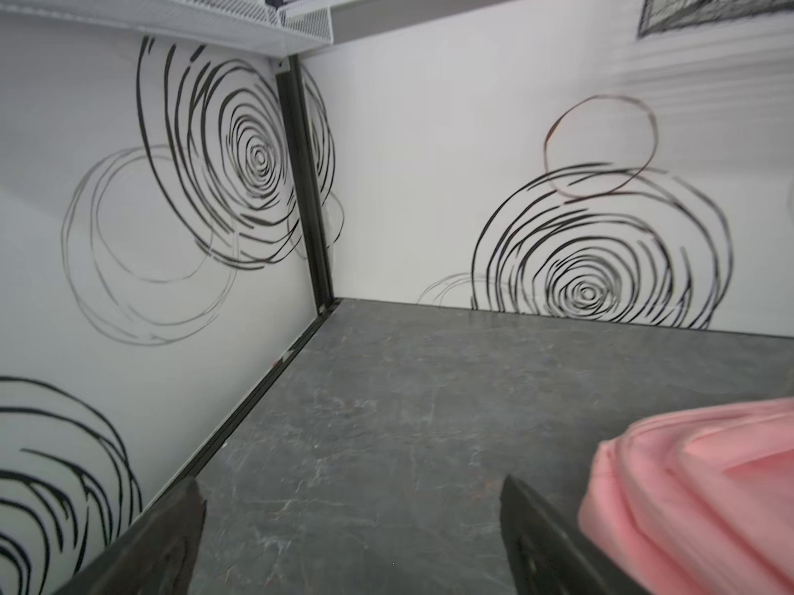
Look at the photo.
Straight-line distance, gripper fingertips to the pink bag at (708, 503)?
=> ~212 mm.
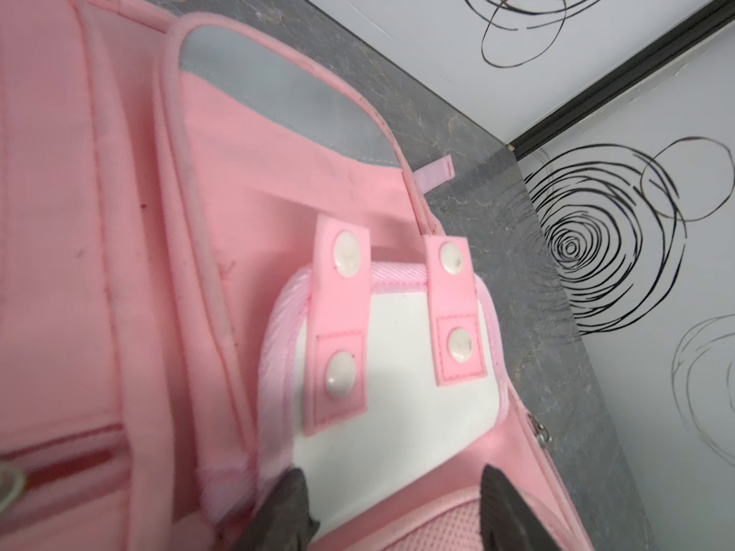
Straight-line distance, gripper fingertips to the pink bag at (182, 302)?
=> ~74 mm.
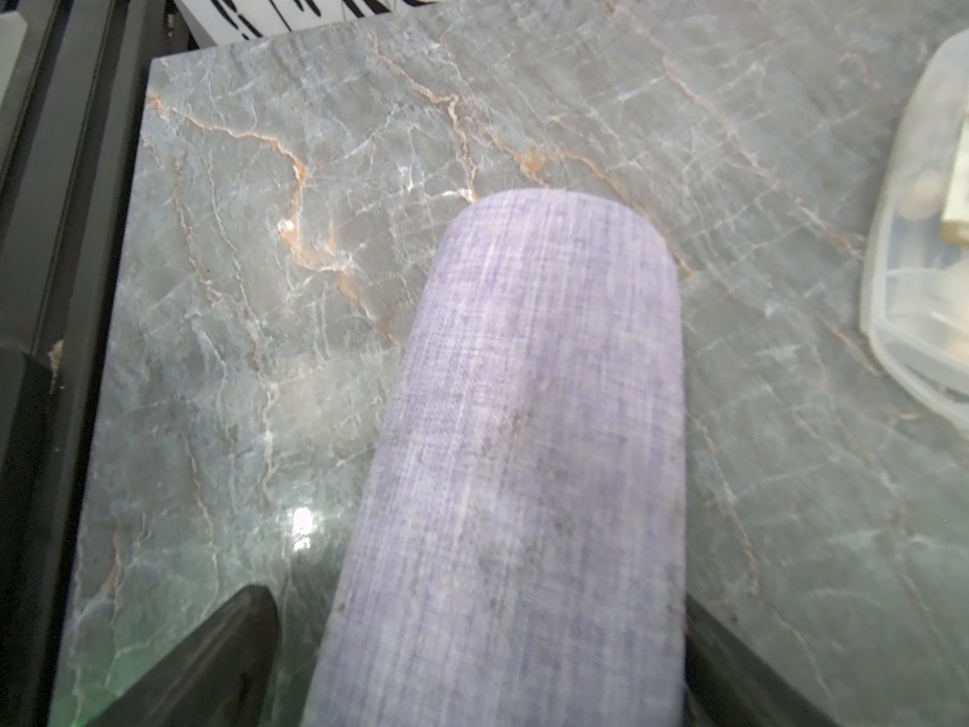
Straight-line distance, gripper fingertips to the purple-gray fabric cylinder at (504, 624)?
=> ~30 mm.
